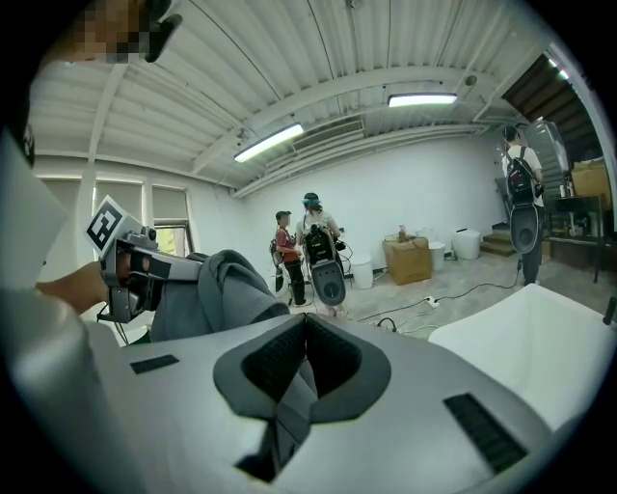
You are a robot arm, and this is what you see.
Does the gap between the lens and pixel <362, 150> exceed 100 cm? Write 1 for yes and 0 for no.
1

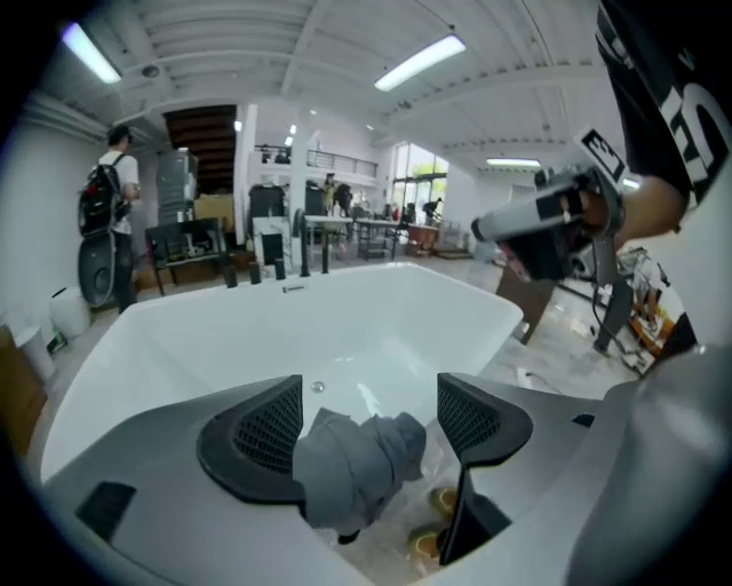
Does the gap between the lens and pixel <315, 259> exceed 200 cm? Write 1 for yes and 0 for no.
1

